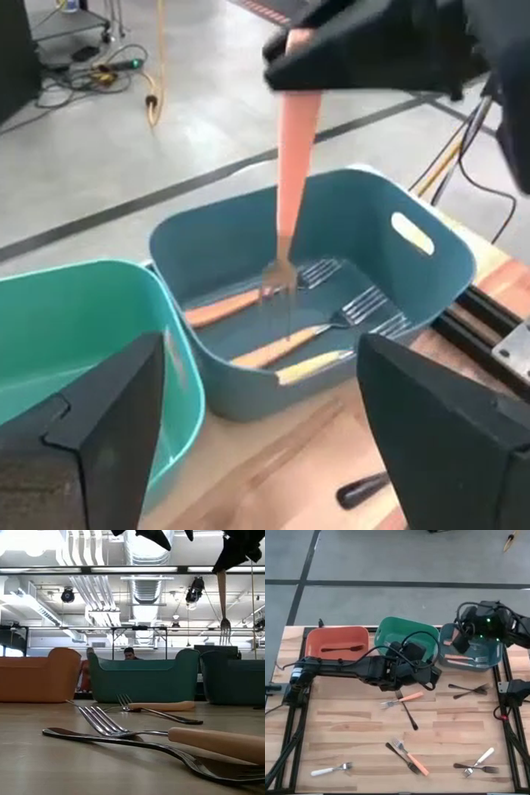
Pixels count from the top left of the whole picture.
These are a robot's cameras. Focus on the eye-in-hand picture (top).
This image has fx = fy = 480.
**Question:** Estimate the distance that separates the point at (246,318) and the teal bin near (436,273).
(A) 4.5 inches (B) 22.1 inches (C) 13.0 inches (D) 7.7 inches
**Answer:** (D)

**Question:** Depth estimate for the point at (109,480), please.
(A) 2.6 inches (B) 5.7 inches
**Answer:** (A)

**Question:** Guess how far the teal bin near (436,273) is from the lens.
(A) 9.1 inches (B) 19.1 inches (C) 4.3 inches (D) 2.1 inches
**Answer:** (B)

